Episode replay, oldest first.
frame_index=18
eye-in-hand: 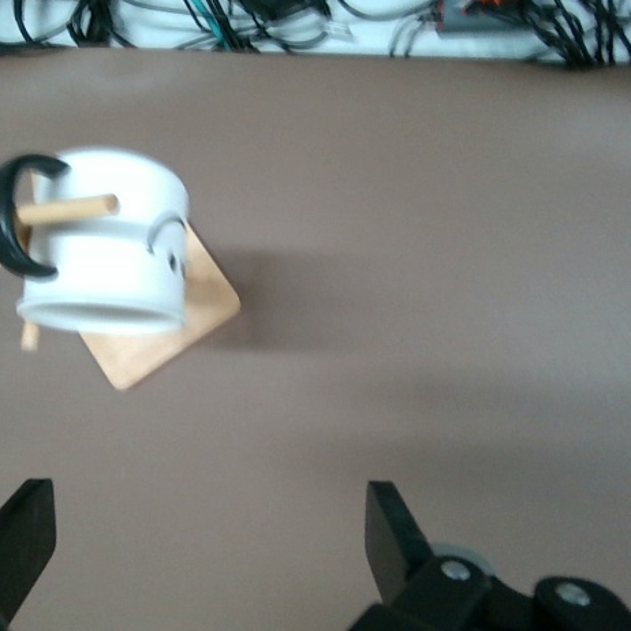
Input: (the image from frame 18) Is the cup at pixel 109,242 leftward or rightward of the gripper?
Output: Left, judging by the image.
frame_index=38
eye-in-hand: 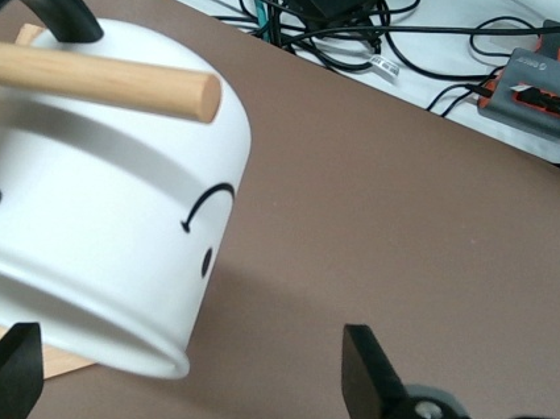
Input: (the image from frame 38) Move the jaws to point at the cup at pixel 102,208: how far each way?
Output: Shift it 20 mm to the left and 53 mm up.
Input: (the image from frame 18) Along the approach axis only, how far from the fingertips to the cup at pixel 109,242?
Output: 112 mm along the approach axis.
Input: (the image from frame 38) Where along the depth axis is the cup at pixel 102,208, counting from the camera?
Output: I'd estimate 127 mm.
